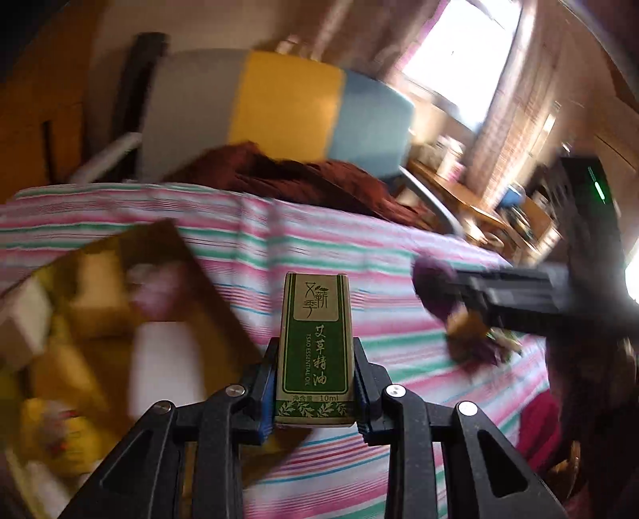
Would the horizontal pixel coordinate of the centre be smaller than that of the brown container at (x=191, y=278)? Answer in JSON. -> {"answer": "no"}
Which side edge, right or left, would the brown container at (x=191, y=278) leave the frame through if it took the shortest horizontal path out? Answer in JSON. -> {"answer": "left"}
